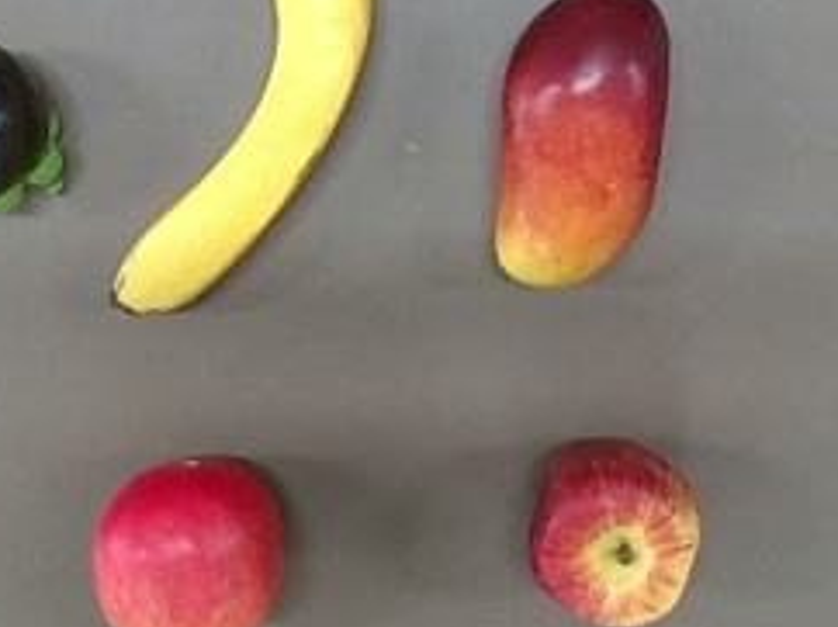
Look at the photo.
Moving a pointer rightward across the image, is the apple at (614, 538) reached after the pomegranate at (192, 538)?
yes
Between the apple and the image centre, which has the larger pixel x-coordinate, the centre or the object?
the object
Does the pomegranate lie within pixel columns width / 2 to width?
no
